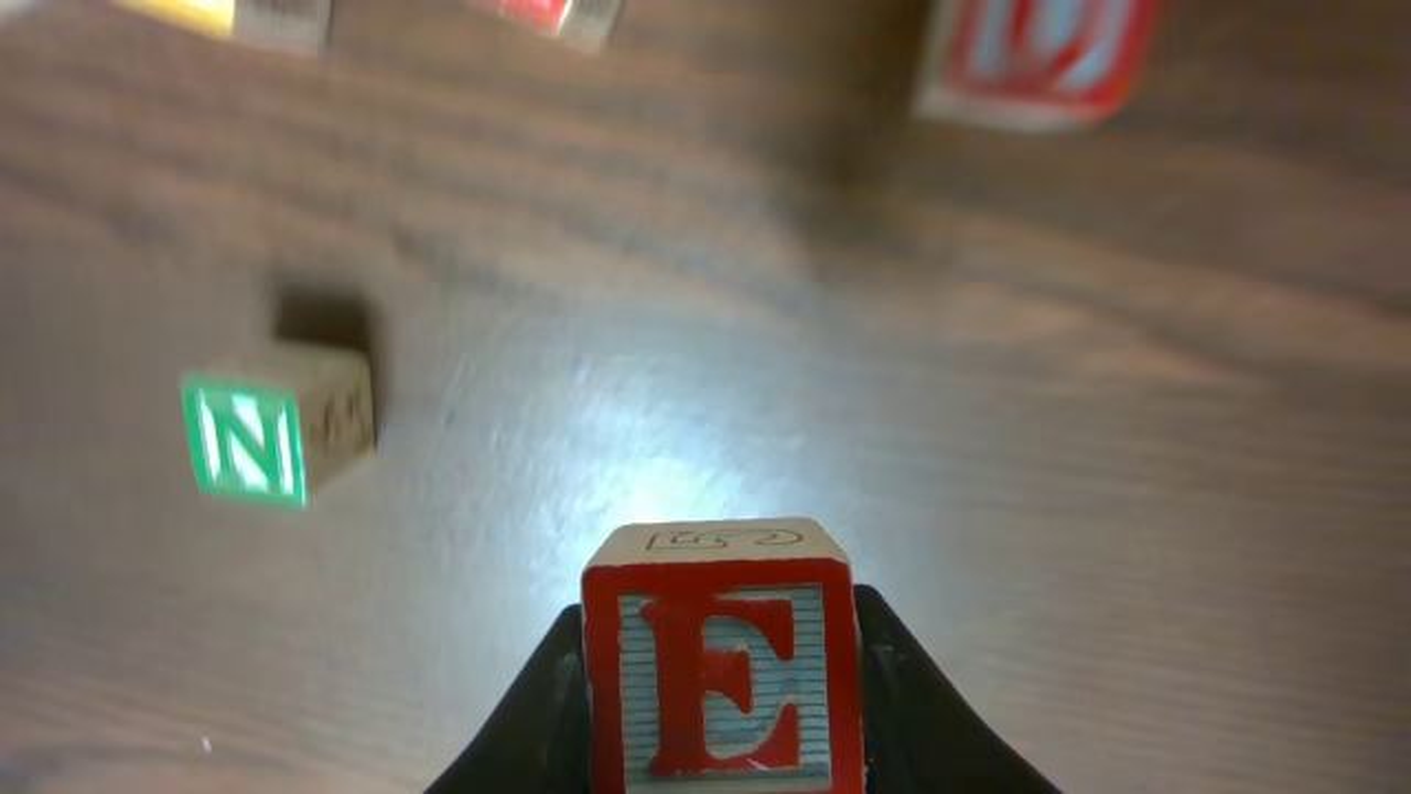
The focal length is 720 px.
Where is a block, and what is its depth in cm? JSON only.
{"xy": [717, 598], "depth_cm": 7.8}
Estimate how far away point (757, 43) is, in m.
0.153
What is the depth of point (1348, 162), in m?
0.145
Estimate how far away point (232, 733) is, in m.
0.246
